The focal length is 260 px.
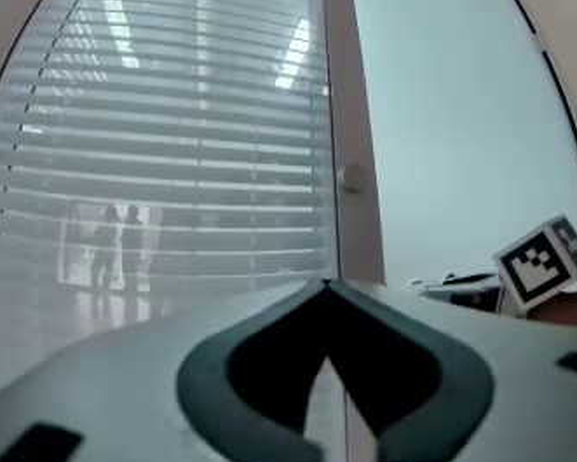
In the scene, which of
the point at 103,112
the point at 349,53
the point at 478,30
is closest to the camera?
the point at 103,112

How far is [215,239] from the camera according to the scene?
0.255 m

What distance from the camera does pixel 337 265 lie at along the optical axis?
0.280 m

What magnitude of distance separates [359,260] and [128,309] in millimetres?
229

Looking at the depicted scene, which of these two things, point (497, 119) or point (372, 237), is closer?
point (372, 237)

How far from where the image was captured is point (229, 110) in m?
0.258

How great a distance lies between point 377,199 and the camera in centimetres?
29.0

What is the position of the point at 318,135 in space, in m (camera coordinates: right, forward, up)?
(0.032, 0.282, 0.107)

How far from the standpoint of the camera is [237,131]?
261 millimetres

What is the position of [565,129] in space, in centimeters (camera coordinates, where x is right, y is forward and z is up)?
(91.9, 54.5, 26.8)

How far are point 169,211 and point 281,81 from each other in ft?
0.618

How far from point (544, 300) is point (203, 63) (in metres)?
0.423

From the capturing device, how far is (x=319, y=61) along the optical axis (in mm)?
285

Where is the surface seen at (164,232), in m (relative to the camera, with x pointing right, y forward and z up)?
(-0.114, 0.243, -0.005)

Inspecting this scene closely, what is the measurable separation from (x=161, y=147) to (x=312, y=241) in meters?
0.178

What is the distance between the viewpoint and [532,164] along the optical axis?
53.8cm

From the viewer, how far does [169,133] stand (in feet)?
0.799

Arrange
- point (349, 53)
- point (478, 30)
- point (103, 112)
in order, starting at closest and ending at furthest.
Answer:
1. point (103, 112)
2. point (349, 53)
3. point (478, 30)

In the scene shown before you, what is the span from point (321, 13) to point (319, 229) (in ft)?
1.004

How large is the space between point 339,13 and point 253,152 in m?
0.260

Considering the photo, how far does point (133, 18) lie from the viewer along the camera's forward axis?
0.744 ft

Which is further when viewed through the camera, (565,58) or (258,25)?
(565,58)

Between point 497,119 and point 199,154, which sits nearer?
point 199,154
